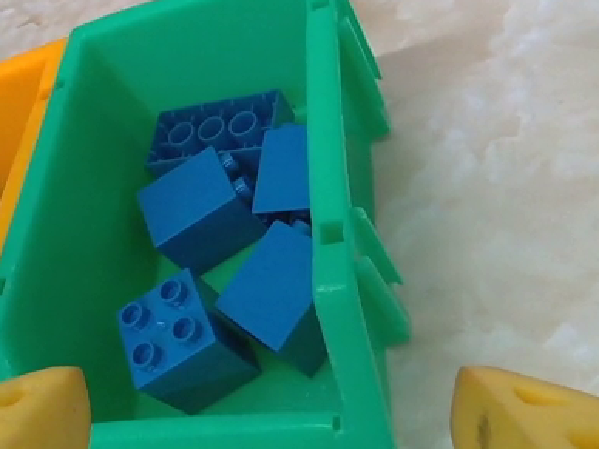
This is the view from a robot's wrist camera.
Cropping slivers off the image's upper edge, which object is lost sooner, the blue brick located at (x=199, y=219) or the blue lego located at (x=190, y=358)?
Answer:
The blue brick.
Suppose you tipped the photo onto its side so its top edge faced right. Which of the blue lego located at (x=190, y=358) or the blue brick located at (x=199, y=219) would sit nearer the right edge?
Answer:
The blue brick.
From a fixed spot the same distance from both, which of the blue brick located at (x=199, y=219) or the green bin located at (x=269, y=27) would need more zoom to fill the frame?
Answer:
The blue brick.
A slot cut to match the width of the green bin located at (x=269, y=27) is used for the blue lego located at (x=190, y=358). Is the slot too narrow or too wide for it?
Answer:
Too wide.
